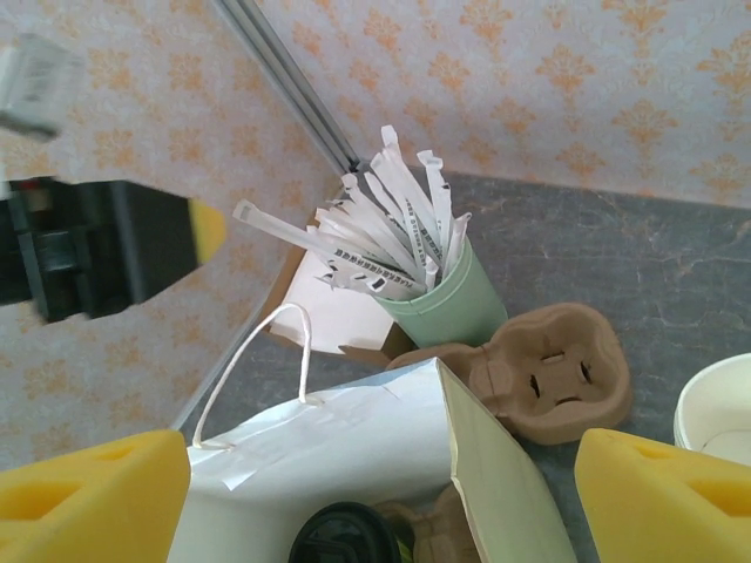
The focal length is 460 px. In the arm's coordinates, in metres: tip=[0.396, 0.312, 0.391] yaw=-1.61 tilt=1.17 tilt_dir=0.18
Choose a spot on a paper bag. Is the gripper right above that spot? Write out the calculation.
Paper bag: at (352, 441)
Spot straight below the gripper: below the image
Offset right in the image ≈ -0.111 m
Offset up in the image ≈ 0.072 m
Image right, in the arm's axes = (cos(yaw), sin(yaw)) = (cos(-1.61), sin(-1.61)) = (-0.039, -0.999)
Image up, in the arm's axes = (-sin(yaw), cos(yaw)) = (0.999, -0.039)
Move = offset right × image right + offset up × image up = -0.111 × (-0.039, -0.999) + 0.072 × (0.999, -0.039) = (0.076, 0.108) m
Goal = tip + move = (0.396, 0.312) + (0.076, 0.108) = (0.472, 0.420) m
Distance to move = √(0.076² + 0.108²) = 0.132 m
Lined up (within 0.02 m)? 0.132 ≥ 0.02, so no
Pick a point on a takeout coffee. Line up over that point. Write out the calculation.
Takeout coffee: at (346, 537)
Spot straight below the gripper: below the image
Offset right in the image ≈ -0.151 m
Offset up in the image ≈ 0.026 m
Image right, in the arm's axes = (cos(yaw), sin(yaw)) = (cos(-1.61), sin(-1.61)) = (-0.039, -0.999)
Image up, in the arm's axes = (-sin(yaw), cos(yaw)) = (0.999, -0.039)
Move = offset right × image right + offset up × image up = -0.151 × (-0.039, -0.999) + 0.026 × (0.999, -0.039) = (0.032, 0.150) m
Goal = tip + move = (0.396, 0.312) + (0.032, 0.150) = (0.428, 0.462) m
Distance to move = √(0.032² + 0.150²) = 0.153 m
Lined up to begin with (within 0.02 m)? 0.153 ≥ 0.02, so no
